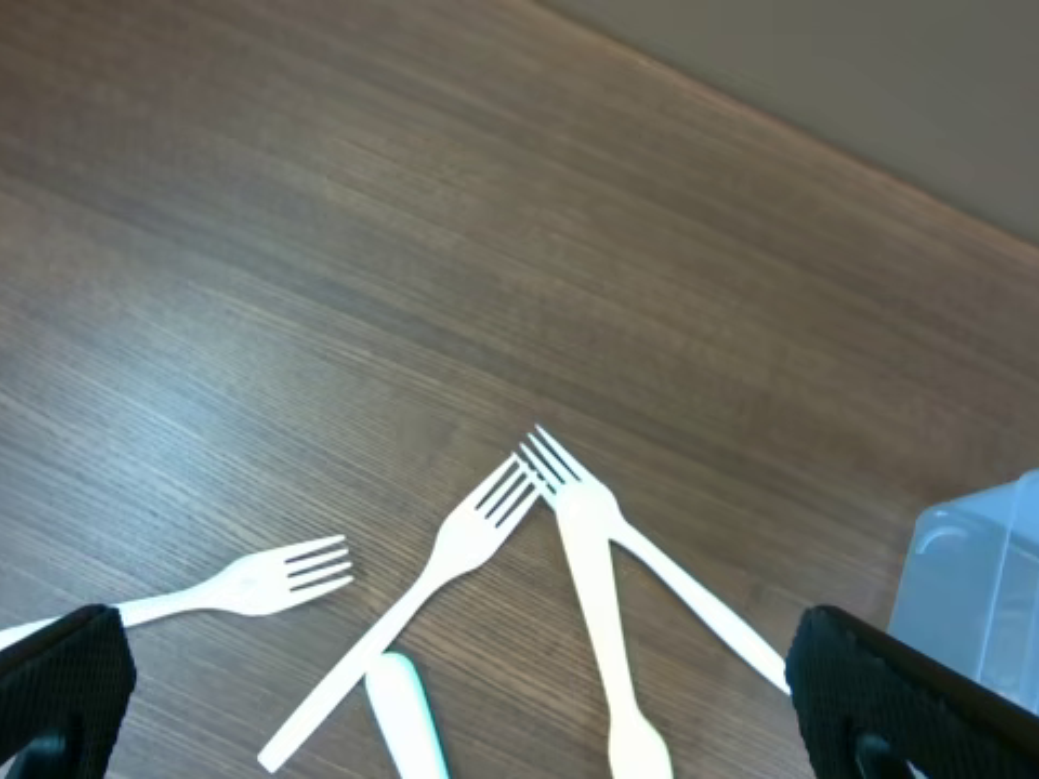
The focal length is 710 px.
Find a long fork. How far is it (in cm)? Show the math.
Location: (472, 533)
Edges: (290, 715), (527, 478)
Size in pixels = √((527 - 290)² + (715 - 478)²) = 335 px
Actual size ≈ 14.9 cm
Distance from the camera = focal length · actual size / size in pixels = 710 · 14.9 / 335 = 31.6 cm
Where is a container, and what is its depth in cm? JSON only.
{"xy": [1024, 606], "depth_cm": 26.6}
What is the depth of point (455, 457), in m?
0.347
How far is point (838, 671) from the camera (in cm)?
8.4
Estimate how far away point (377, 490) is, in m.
0.336
